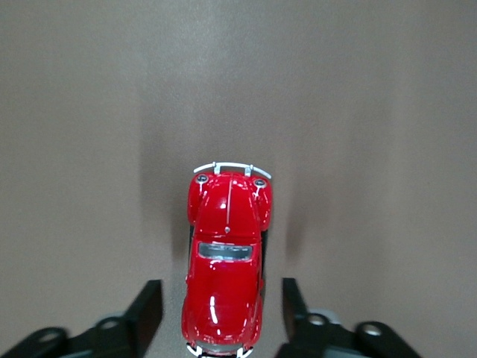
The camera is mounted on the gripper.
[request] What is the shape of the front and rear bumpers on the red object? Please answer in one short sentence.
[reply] The bumpers are thin, slightly curved bars.
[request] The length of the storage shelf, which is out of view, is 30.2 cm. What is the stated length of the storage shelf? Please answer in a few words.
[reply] It is 30.2 cm.
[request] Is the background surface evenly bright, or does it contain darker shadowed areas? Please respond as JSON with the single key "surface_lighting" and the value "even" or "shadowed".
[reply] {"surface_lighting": "shadowed"}
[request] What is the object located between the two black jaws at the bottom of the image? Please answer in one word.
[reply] Car
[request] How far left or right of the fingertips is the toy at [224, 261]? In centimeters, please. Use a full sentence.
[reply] Laterally, the toy at [224, 261] lies away from the gripper tips by 0.3 centimetres right.
